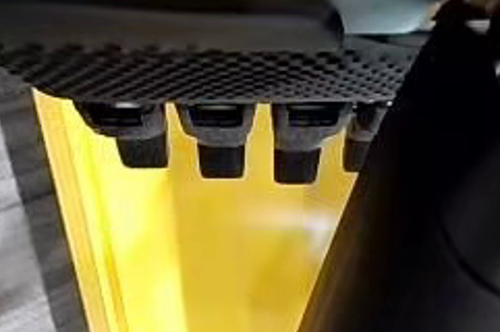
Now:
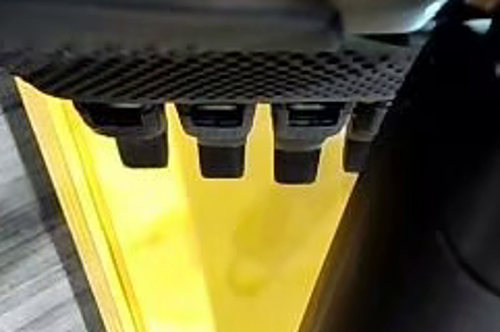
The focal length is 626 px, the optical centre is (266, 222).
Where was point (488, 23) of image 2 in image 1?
on the gripper
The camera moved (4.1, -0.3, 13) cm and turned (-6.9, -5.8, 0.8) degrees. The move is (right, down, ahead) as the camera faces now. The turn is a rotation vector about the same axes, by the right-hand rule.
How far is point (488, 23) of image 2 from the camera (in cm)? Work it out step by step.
Same point in image 1: it moves with the camera, so can't triangulate
Estimated depth ~ 5.6 cm
